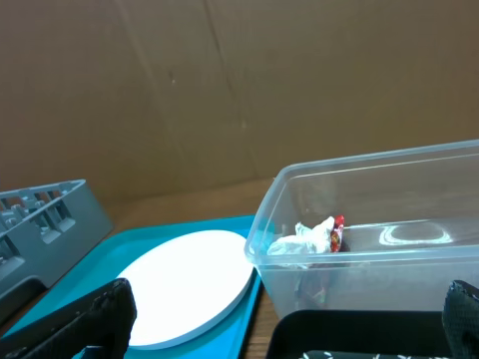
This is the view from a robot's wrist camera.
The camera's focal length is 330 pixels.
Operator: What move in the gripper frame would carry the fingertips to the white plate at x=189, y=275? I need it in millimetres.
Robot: The gripper should go 128 millimetres left, 215 millimetres down and 253 millimetres forward.
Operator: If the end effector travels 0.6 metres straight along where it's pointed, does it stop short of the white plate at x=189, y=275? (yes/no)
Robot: no
